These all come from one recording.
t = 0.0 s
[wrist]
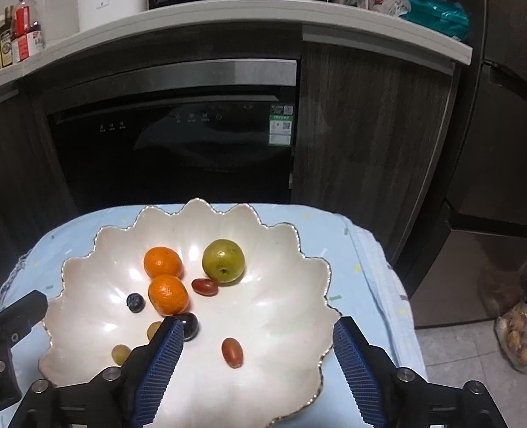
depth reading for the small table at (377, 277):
310 millimeters.
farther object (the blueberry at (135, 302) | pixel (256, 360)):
The blueberry at (135, 302).
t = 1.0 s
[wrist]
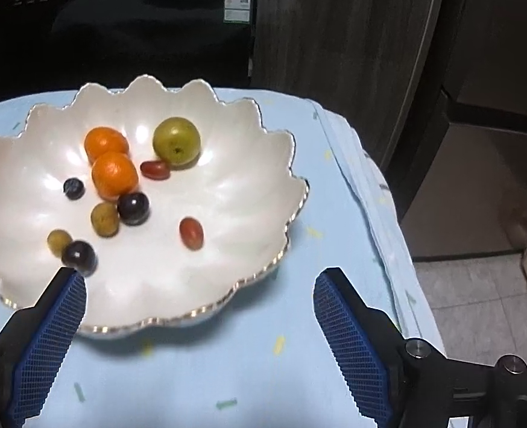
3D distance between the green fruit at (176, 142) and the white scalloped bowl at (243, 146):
65 millimeters.
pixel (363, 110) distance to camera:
702 millimeters.
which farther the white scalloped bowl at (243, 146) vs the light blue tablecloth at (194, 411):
The white scalloped bowl.
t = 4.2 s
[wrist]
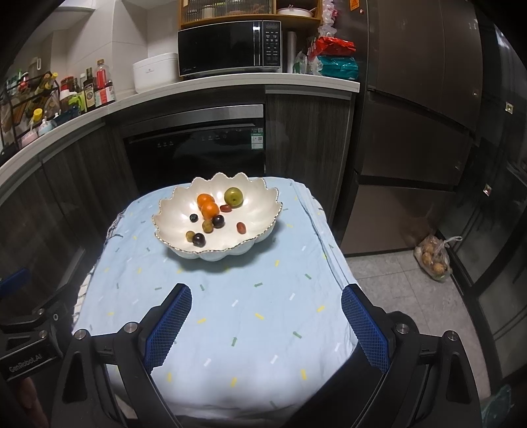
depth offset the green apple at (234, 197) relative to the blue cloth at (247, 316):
190 millimeters.
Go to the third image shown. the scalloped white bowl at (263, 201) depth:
484 millimeters.
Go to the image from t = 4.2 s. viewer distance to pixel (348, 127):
671 millimeters.
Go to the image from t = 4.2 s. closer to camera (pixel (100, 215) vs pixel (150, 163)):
Pixel (100, 215).
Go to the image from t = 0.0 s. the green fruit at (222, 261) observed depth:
278 millimeters.
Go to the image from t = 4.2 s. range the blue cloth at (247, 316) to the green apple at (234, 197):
291 millimeters.
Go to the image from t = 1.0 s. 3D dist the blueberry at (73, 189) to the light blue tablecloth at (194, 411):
229 millimeters.
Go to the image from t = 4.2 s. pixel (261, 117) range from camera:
645 millimeters.
